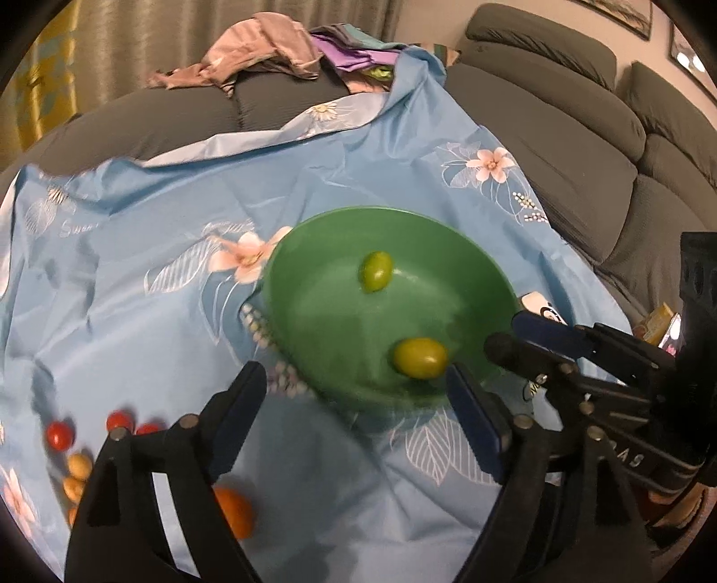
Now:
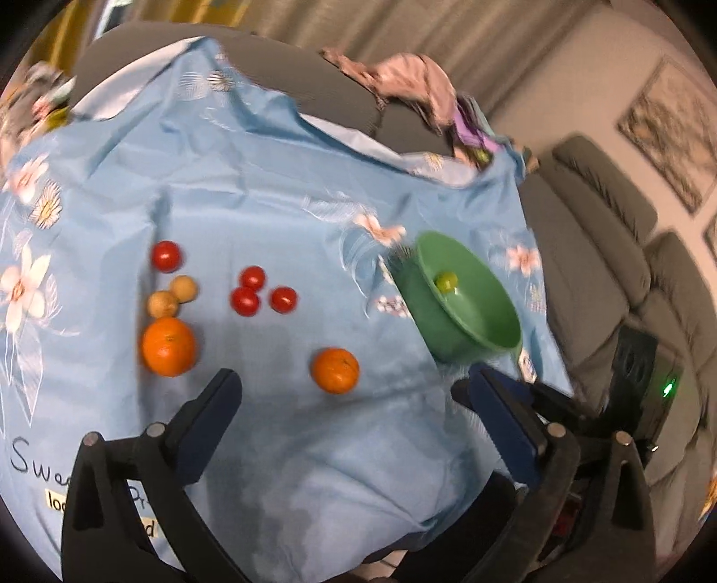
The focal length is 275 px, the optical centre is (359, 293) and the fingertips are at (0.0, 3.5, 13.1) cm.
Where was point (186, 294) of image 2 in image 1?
[83, 472]
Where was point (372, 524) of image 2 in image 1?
out of view
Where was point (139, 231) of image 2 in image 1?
[33, 426]
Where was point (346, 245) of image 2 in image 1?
[207, 310]
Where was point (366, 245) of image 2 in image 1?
[225, 298]
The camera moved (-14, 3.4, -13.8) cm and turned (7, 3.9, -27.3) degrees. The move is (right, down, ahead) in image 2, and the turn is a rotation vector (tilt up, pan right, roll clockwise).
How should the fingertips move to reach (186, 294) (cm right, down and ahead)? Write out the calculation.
In image 1: (83, 472)
Lens distortion: too large to triangulate
Depth ≈ 20.7 cm
Right of the camera ≈ -15.2 cm
Down from the camera ≈ 0.1 cm
From the fingertips = (right, down, depth) − fingertips = (-15.2, 0.1, 20.7) − (0.0, 3.5, 13.1) = (-15.2, -3.4, 7.6) cm
Between the fingers? no
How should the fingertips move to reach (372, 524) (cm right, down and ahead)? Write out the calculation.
In image 1: out of view, so can't triangulate
Depth ≈ 16.9 cm
Right of the camera ≈ 1.0 cm
Down from the camera ≈ 19.2 cm
From the fingertips = (right, down, depth) − fingertips = (1.0, 19.2, 16.9) − (0.0, 3.5, 13.1) = (1.0, 15.7, 3.8) cm
Between the fingers? no
